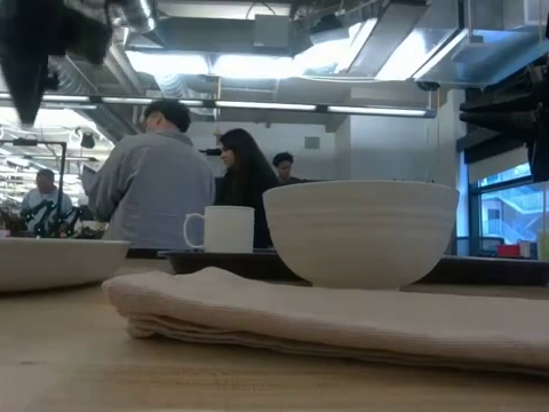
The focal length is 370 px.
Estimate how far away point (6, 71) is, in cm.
36.1
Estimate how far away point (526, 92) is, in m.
0.389
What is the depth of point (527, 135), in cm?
40.8
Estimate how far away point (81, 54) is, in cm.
44.3
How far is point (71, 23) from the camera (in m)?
0.406
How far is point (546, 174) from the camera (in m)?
0.429
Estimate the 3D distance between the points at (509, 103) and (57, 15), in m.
0.463
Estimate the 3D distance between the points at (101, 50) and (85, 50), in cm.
2.8
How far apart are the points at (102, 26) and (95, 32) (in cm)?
1.1
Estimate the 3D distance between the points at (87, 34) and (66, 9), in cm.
3.3
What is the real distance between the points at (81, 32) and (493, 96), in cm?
46.1
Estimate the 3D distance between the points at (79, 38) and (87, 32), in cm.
1.2
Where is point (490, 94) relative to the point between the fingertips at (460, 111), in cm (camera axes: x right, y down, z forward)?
2.1, -1.4, -2.2
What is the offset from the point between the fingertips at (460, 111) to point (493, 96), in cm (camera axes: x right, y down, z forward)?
2.1, -0.9, -2.9
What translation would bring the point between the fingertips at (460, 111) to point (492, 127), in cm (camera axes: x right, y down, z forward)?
2.7, 2.3, -1.8
